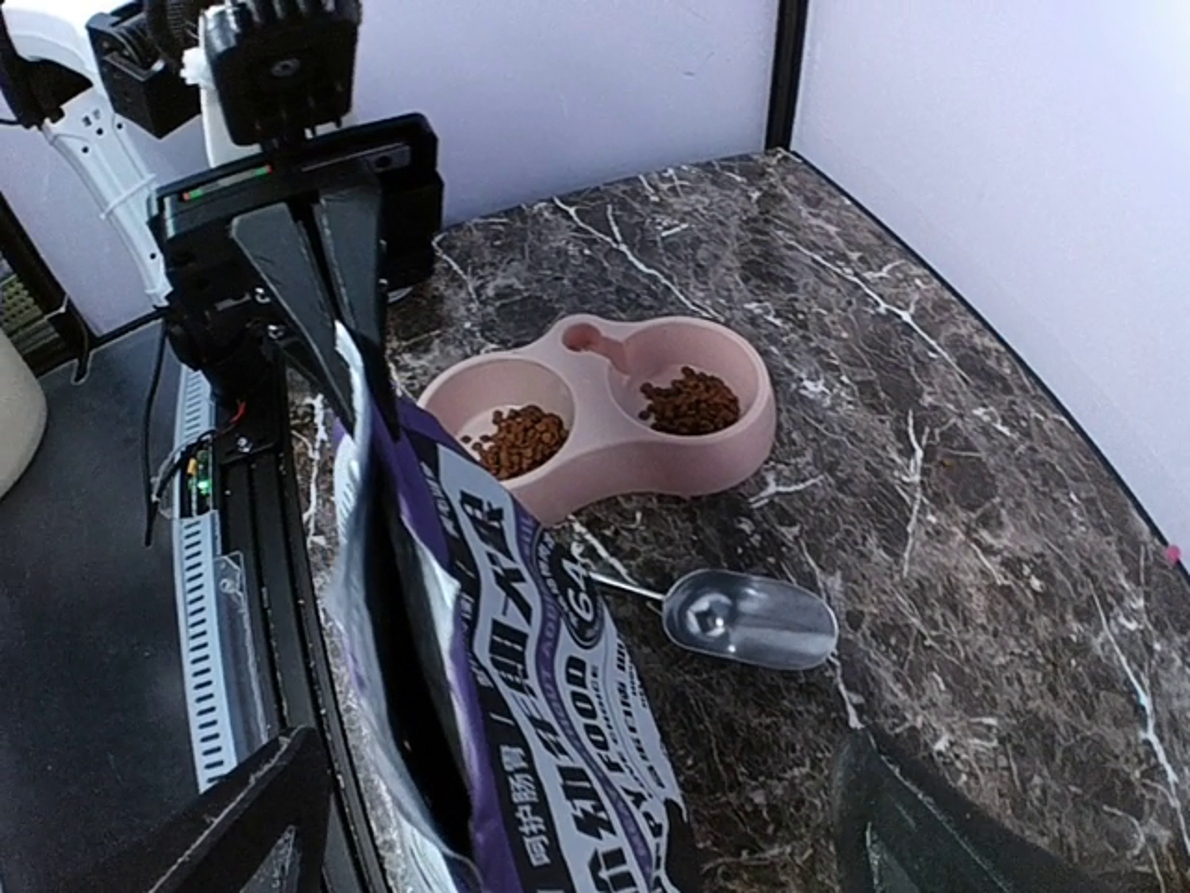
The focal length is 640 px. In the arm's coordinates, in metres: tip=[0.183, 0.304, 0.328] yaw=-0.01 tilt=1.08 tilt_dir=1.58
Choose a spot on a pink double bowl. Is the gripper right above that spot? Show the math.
Pink double bowl: pixel (584, 373)
Spot straight below the gripper: (592, 810)
Error right in the image ≈ -0.005 m
Error up in the image ≈ 0.335 m
Image right, in the arm's axes = (cos(yaw), sin(yaw)) = (cos(-0.01), sin(-0.01)) = (1.000, -0.010)
Image up, in the arm's axes = (-sin(yaw), cos(yaw)) = (0.010, 1.000)
Move = error right × image right + error up × image up = -0.005 × (1.000, -0.010) + 0.335 × (0.010, 1.000) = (-0.002, 0.335) m
New position = tip + move = (0.183, 0.304) + (-0.002, 0.335) = (0.181, 0.639) m
Length of the move = √((-0.002)² + 0.335²) = 0.335 m
Lined up (within 0.02 m)? 0.335 ≥ 0.02, so no
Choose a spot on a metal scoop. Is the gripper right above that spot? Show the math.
Metal scoop: pixel (746, 618)
Spot straight below the gripper: (592, 810)
Error right in the image ≈ 0.095 m
Error up in the image ≈ 0.127 m
Image right, in the arm's axes = (cos(yaw), sin(yaw)) = (cos(-0.01), sin(-0.01)) = (1.000, -0.010)
Image up, in the arm's axes = (-sin(yaw), cos(yaw)) = (0.010, 1.000)
Move = error right × image right + error up × image up = 0.095 × (1.000, -0.010) + 0.127 × (0.010, 1.000) = (0.096, 0.126) m
New position = tip + move = (0.183, 0.304) + (0.096, 0.126) = (0.279, 0.430) m
Length of the move = √(0.096² + 0.126²) = 0.158 m
Lined up (within 0.02 m)? 0.158 ≥ 0.02, so no
